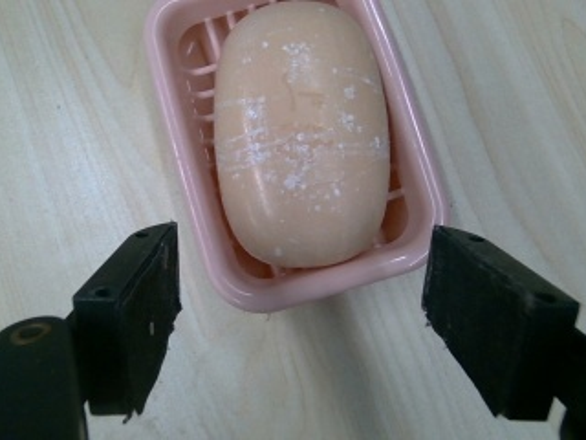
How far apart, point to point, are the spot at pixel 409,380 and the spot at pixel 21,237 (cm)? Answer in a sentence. The straight-line distance between the spot at pixel 409,380 and the spot at pixel 21,237 is 17.3 centimeters.
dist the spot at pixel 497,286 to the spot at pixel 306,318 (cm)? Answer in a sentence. The distance of the spot at pixel 497,286 from the spot at pixel 306,318 is about 10.2 centimeters.
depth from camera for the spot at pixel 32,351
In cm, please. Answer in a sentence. The camera is separated from the spot at pixel 32,351 by 5.6 centimeters.
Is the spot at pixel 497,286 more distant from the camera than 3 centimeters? Yes
